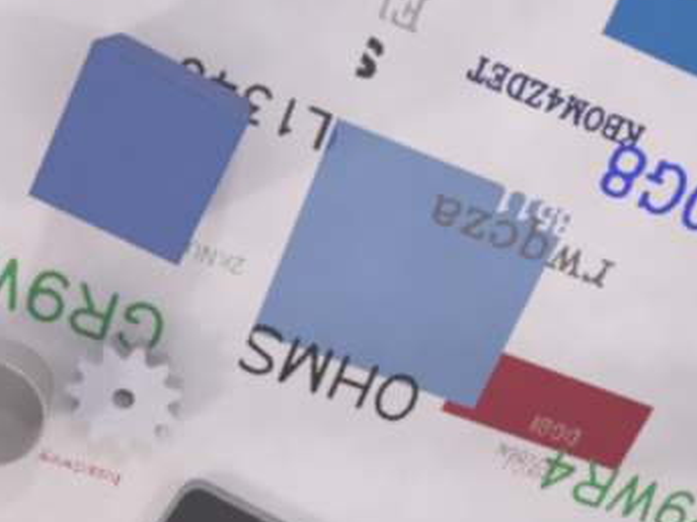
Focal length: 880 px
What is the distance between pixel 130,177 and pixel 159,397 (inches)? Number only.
5.2
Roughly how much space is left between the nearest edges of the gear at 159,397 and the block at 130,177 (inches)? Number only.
2.5
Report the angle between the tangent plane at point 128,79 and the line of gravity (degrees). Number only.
90
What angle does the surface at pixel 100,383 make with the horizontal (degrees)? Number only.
0
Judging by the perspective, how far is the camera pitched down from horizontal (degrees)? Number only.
73
